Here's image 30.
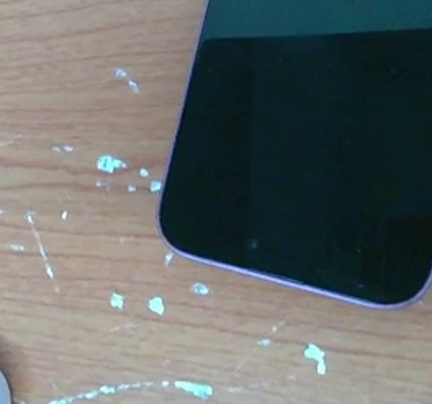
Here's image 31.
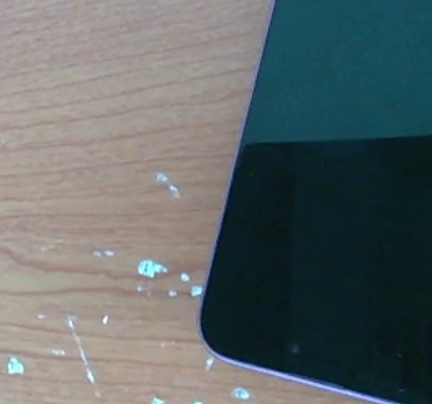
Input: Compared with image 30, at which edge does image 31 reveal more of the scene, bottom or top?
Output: top
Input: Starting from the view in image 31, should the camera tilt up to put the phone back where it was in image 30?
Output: no
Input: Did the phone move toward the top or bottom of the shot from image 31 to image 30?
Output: top
